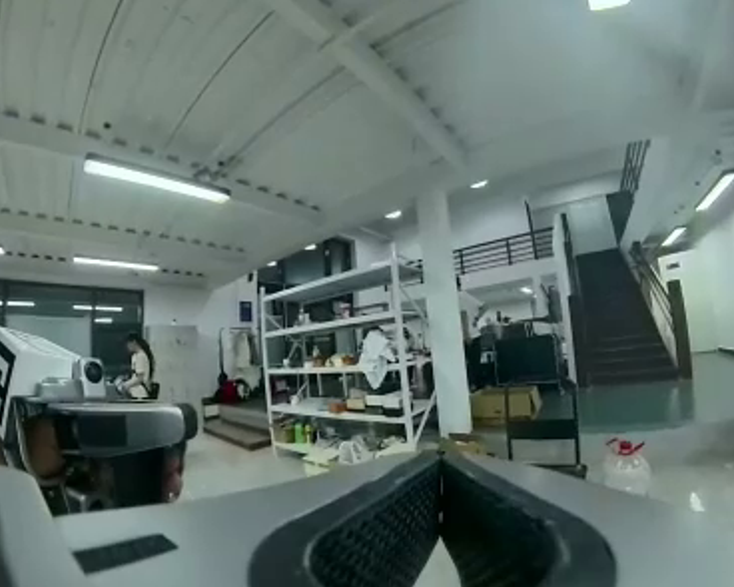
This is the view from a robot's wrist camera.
Between the jug located at (625,466) and the surface at (188,226), how far is it?
502 centimeters
The surface at (346,176) and the surface at (172,388): distance?
491 centimeters
Which is nearer in depth, the surface at (254,242) or the surface at (188,226)?
the surface at (188,226)
I want the depth gap: how far behind the surface at (493,108) is the surface at (346,176)?
107 centimeters
Need depth of the jug located at (625,466) from the camera.
100 centimeters
Tell me how far it is between the surface at (278,214) and the surface at (254,242).
153 centimeters
